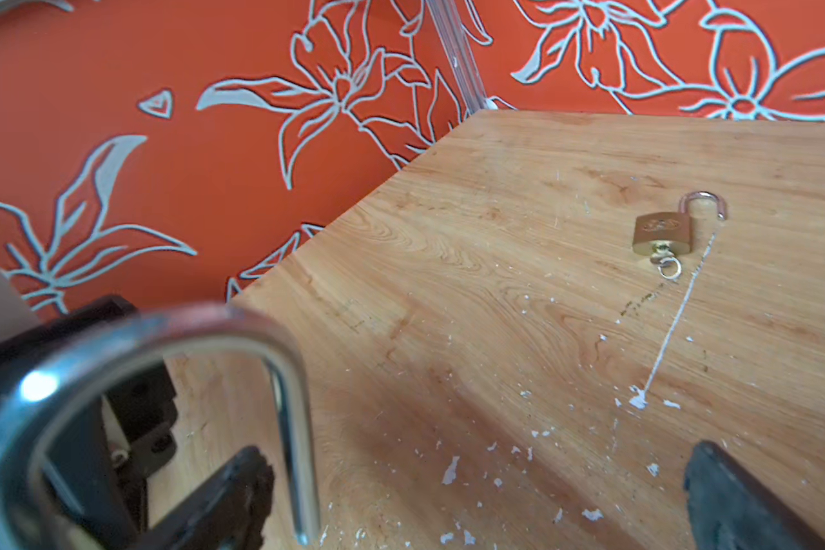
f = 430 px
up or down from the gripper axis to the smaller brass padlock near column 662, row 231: down
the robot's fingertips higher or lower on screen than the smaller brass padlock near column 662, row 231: lower
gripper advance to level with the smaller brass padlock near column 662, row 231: 28.3 cm
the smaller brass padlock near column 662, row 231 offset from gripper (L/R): right: 17.2 cm
